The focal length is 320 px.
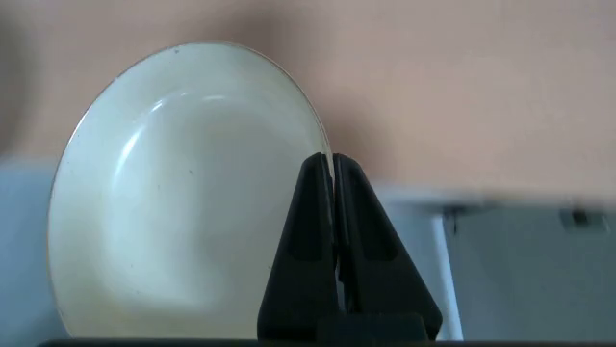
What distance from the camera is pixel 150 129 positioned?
0.173 metres

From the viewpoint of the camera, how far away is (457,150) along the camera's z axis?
0.204m

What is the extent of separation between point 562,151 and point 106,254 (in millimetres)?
268

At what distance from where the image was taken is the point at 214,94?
165 mm

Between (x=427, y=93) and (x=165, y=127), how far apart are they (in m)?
0.169

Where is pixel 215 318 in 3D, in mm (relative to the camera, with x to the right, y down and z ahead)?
(-46, 70, 152)

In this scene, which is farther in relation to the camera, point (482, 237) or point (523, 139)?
point (482, 237)

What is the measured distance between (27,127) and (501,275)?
0.602m

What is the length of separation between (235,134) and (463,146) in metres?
0.143

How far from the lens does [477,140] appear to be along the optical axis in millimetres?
204

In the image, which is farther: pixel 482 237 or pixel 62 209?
pixel 482 237

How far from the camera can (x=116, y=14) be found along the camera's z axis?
0.945 feet

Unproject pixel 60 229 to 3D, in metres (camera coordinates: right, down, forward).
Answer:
(-0.124, 0.027, 0.154)

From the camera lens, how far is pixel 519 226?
41.2 centimetres

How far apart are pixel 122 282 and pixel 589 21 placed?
1.077 ft

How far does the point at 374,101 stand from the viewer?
8.76 inches

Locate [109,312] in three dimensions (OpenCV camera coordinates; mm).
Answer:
(-97, 67, 151)

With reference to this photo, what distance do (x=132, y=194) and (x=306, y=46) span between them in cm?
16.2

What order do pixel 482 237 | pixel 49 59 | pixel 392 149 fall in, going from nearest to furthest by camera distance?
pixel 392 149, pixel 49 59, pixel 482 237

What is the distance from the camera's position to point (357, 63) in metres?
0.233

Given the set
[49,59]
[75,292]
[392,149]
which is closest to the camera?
[75,292]

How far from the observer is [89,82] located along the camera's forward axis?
0.888 ft

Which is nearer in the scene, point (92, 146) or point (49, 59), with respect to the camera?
point (92, 146)
